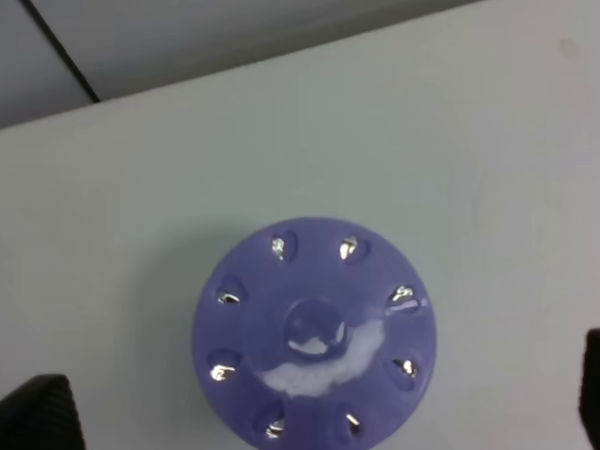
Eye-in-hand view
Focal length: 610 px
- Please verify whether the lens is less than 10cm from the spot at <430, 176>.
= no
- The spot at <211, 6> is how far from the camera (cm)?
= 27.4
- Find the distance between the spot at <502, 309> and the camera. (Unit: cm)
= 24.3
